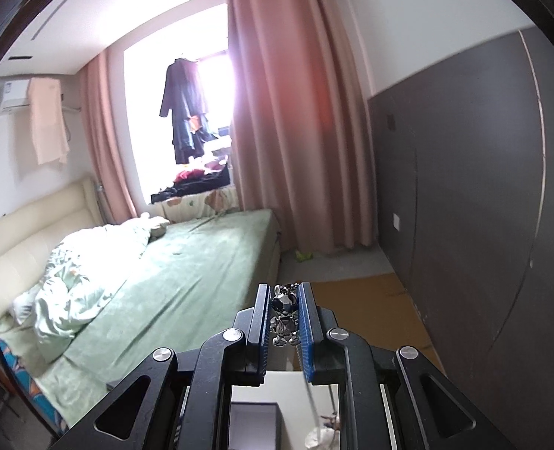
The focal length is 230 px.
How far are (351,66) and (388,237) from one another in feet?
4.120

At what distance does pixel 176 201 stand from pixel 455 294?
2.041 metres

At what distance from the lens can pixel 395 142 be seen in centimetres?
111.9

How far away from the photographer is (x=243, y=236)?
1319 mm

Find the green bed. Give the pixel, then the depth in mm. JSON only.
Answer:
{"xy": [189, 274], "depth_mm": 994}

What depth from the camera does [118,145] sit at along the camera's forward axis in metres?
1.708

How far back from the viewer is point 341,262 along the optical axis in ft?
5.442

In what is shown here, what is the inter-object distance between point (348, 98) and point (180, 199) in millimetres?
1558

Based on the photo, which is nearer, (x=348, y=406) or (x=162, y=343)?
(x=348, y=406)

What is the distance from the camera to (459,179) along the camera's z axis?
59.4 cm

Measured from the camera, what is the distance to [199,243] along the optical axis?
4.417ft

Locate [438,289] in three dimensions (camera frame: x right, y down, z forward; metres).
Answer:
(0.701, 0.273, 0.789)

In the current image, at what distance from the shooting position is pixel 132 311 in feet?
2.511

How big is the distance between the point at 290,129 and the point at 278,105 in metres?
0.188

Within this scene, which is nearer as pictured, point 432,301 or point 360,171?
point 432,301

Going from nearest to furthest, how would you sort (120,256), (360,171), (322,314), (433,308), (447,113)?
1. (322,314)
2. (447,113)
3. (433,308)
4. (120,256)
5. (360,171)

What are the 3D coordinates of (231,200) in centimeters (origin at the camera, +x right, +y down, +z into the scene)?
(-36.8, -19.5, 181.8)

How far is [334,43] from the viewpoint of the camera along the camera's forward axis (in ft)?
3.917
